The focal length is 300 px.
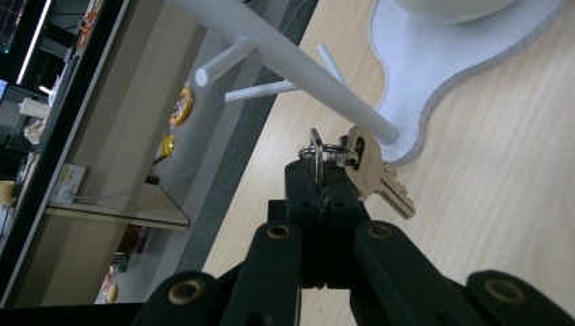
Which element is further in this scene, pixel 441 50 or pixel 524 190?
pixel 441 50

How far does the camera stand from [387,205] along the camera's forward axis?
0.281m

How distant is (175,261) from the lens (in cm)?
161.2

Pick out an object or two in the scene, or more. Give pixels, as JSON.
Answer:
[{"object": "key ring", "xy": [330, 150]}]

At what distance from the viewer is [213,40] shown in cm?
201.1

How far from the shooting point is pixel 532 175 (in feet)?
0.697

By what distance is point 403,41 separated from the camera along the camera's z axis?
29.8 centimetres

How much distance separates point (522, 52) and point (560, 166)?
9.8 cm

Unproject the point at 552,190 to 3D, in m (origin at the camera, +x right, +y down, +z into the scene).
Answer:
(0.185, 0.019, 0.203)

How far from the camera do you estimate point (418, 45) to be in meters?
0.285

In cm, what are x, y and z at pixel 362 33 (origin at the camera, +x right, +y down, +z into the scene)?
(9.1, -15.7, 35.4)

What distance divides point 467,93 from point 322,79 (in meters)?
0.151

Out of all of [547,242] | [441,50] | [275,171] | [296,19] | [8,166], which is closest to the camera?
[547,242]

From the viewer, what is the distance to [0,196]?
1.267m

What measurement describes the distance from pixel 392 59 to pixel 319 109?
0.346 feet

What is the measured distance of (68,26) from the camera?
1.445 m

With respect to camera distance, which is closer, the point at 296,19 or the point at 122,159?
the point at 122,159

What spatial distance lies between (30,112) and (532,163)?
1.705 metres
